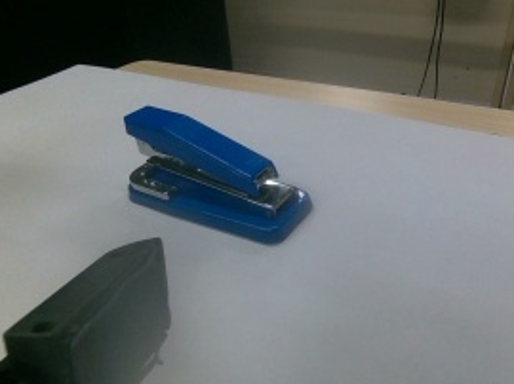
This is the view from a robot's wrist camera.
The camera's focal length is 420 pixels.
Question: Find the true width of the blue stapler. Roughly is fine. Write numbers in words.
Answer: Six centimetres.

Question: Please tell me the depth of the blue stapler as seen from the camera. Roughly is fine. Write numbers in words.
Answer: Twenty-seven centimetres.

